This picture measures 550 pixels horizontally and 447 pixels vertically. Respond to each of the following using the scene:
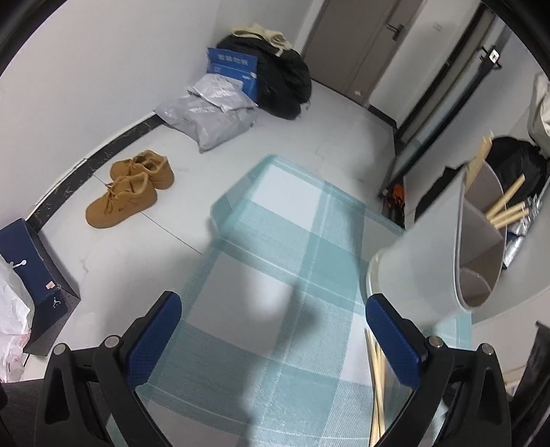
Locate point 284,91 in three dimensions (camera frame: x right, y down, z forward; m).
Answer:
(0.053, -0.707, 1.028)

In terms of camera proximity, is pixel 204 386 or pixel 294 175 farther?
pixel 294 175

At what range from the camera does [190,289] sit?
6.59 inches

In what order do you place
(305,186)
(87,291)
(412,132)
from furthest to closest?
(412,132)
(87,291)
(305,186)

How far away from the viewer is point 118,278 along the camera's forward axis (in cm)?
50.1

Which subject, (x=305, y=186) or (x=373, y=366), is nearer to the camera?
(x=373, y=366)

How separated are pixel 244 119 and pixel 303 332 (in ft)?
3.273

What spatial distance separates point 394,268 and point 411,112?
219.0 centimetres

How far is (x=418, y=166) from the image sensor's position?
104.0cm

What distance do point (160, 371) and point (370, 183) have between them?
1241mm

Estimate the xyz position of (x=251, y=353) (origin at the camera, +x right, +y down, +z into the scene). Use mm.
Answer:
(-19, 105, 154)

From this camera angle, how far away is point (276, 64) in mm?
911

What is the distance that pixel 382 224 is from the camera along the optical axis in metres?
0.300

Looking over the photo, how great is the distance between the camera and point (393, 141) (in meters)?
1.721

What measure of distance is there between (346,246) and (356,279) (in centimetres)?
4.2

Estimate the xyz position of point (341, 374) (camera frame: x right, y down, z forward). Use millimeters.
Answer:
(64, 140, 163)

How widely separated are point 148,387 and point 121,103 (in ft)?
3.064

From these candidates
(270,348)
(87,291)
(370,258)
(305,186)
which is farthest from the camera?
(87,291)

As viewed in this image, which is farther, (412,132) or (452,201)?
(412,132)

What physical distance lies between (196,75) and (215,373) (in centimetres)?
122.5

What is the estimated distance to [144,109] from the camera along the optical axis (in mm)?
753

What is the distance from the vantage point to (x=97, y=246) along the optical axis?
519 mm

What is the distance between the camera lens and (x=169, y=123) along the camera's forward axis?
0.859 meters
